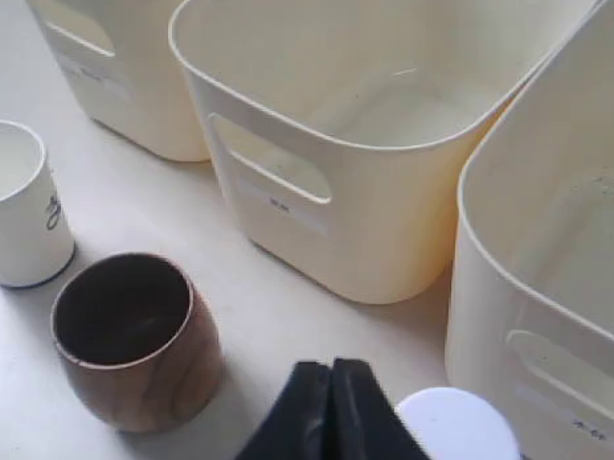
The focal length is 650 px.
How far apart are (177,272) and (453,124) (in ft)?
0.870

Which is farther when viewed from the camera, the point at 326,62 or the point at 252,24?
the point at 326,62

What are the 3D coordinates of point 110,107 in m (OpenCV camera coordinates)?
(-0.141, -0.088, 0.480)

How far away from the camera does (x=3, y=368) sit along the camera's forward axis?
0.388 metres

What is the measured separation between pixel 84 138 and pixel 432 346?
1.030 feet

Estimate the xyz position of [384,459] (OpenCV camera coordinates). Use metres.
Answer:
(0.010, 0.029, 0.083)

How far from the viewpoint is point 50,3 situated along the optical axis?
17.17 inches

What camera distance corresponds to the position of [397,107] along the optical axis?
51.4 cm

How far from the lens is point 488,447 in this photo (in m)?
0.179

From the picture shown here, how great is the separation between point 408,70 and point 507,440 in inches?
15.66

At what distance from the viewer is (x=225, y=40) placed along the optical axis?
0.387 meters

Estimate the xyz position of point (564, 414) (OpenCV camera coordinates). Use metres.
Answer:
(0.111, 0.079, 0.277)

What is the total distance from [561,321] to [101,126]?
0.403 meters

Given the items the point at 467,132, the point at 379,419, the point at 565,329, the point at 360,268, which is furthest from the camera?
the point at 360,268

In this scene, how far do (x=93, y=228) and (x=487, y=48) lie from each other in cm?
31.3

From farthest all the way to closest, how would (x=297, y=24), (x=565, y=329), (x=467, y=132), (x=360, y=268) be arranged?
(x=297, y=24)
(x=360, y=268)
(x=467, y=132)
(x=565, y=329)

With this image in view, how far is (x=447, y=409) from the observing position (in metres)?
0.188

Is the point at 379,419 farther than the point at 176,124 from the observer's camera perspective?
No

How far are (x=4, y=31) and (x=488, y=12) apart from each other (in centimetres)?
43.4

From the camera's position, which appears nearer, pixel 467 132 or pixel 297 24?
pixel 467 132

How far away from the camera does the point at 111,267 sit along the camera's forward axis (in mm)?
329

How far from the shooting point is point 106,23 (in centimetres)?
38.8

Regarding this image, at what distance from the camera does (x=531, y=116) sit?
0.315 metres
